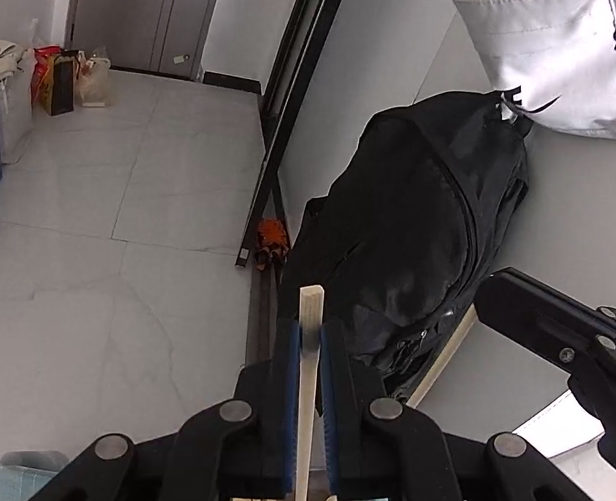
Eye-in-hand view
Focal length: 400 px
Tell which is farther away: the point at (x=171, y=382) or the point at (x=218, y=54).
1. the point at (x=218, y=54)
2. the point at (x=171, y=382)
=> 1.
Tell which is farther away: the point at (x=395, y=414) or the point at (x=143, y=408).
1. the point at (x=143, y=408)
2. the point at (x=395, y=414)
=> 1.
Tell which is farther away: the point at (x=229, y=170) or the point at (x=549, y=174).
1. the point at (x=229, y=170)
2. the point at (x=549, y=174)
=> 1.
the depth at the point at (x=17, y=32)?
1. 127.2 cm
2. 234.9 cm
=> 1.
Between the point at (x=549, y=174) and the point at (x=395, y=414), how far is it?
1. 40.3 cm
2. 10.5 cm
3. 20.5 cm
4. 5.3 cm
=> 1.
